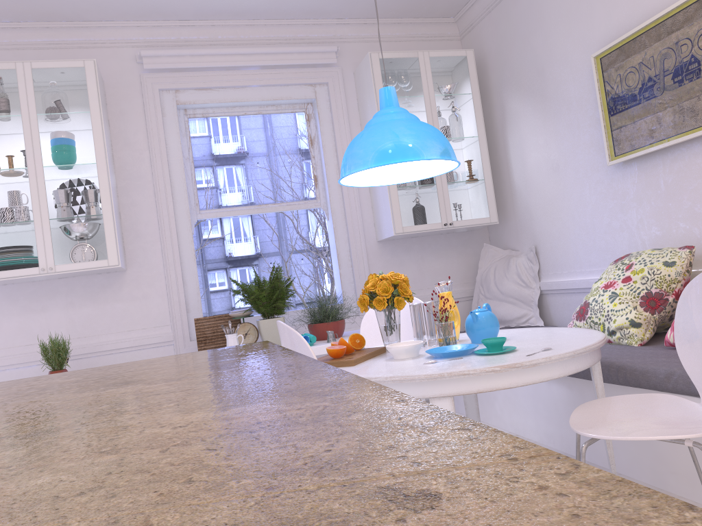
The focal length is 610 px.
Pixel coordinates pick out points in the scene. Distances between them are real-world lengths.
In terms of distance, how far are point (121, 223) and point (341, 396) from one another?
396 cm

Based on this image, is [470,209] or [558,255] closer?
[558,255]

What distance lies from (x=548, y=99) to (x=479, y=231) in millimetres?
1253

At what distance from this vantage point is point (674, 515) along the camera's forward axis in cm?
20

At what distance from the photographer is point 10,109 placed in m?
3.63

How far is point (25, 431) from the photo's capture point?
0.54m

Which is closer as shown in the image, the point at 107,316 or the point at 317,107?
the point at 107,316

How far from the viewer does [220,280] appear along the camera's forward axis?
755 centimetres

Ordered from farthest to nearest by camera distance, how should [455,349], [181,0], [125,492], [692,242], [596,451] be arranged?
[181,0] → [692,242] → [596,451] → [455,349] → [125,492]

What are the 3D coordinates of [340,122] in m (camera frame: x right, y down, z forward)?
(-0.08, -1.06, 4.59)

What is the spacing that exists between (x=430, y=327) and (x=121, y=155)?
2.68 metres

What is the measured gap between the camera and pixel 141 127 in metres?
4.21

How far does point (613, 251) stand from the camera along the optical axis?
3.51m

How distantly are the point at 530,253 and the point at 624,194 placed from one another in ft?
3.26

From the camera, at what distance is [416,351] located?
2.31 meters

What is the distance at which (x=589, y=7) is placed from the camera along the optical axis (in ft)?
11.3

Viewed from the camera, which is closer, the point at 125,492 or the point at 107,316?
the point at 125,492

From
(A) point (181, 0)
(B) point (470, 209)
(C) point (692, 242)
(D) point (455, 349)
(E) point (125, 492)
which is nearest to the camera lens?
(E) point (125, 492)

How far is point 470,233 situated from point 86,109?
2885 mm

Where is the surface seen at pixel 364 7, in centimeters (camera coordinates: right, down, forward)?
(10, -187, 444)

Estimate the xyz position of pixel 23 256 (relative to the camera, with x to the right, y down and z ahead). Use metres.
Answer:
(-1.94, -0.04, 3.59)

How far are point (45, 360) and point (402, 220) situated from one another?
2421 millimetres

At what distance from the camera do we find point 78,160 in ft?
12.2
